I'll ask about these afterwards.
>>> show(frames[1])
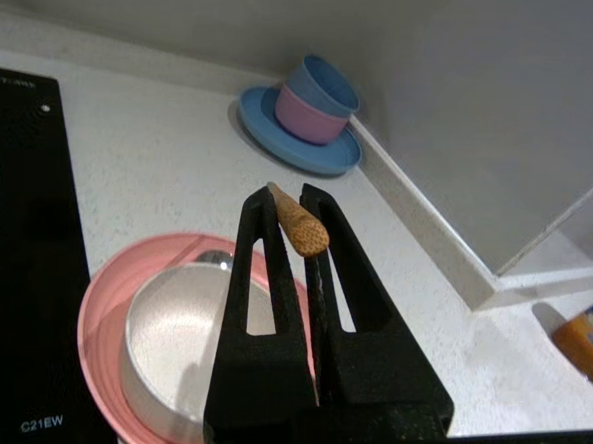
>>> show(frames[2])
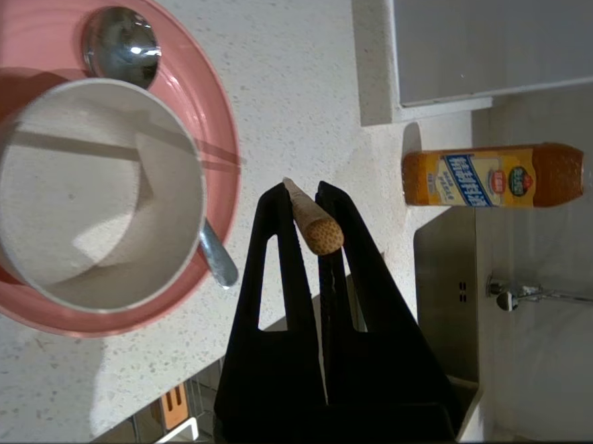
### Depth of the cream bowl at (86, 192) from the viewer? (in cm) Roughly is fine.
25

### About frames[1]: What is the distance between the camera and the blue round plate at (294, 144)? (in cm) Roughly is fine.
58

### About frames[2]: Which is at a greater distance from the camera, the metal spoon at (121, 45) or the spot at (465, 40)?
spot at (465, 40)

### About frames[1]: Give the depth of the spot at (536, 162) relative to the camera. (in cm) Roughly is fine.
49

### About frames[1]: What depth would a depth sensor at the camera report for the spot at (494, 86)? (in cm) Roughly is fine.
53

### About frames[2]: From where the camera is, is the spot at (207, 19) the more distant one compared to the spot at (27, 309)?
Yes.

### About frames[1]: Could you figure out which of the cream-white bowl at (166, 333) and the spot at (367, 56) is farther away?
spot at (367, 56)

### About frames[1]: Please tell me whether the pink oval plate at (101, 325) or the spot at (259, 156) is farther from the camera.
spot at (259, 156)

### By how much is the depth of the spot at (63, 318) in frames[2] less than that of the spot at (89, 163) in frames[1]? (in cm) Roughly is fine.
18

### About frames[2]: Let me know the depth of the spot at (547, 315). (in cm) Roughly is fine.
107

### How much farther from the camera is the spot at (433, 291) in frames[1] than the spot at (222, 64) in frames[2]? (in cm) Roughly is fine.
18

